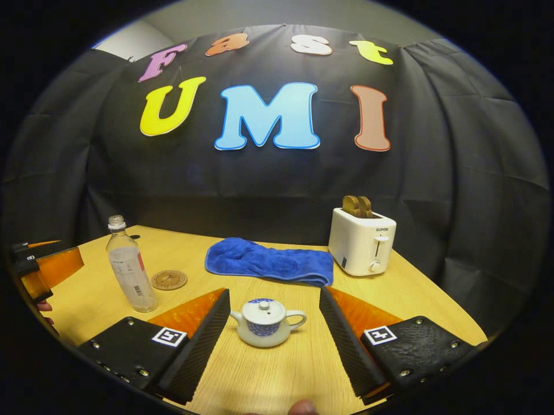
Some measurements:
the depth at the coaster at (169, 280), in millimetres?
It's roughly 349 millimeters from the lens.
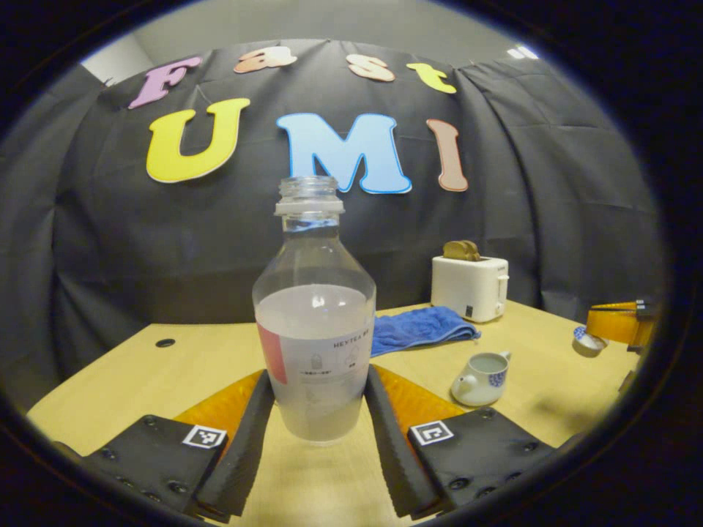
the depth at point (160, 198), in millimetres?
It's roughly 468 millimeters from the lens.
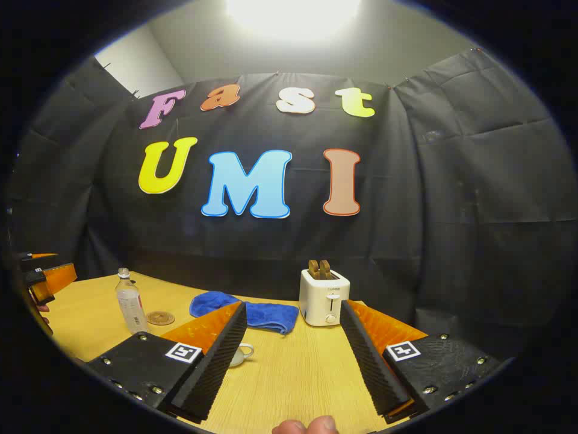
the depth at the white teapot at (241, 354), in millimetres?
It's roughly 277 millimeters from the lens.
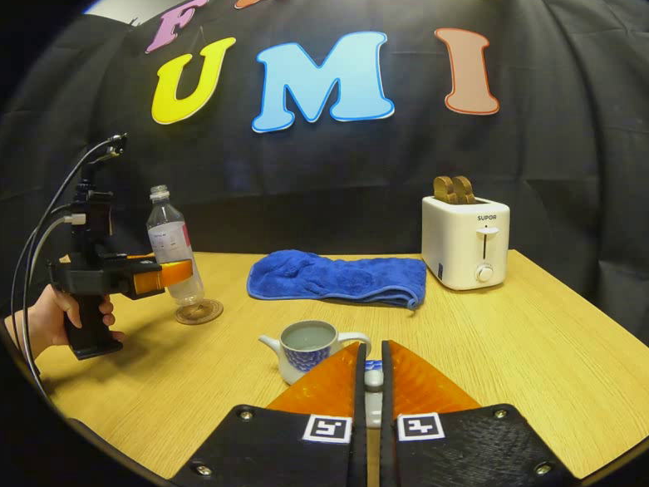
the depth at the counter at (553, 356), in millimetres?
It's roughly 187 millimeters from the lens.
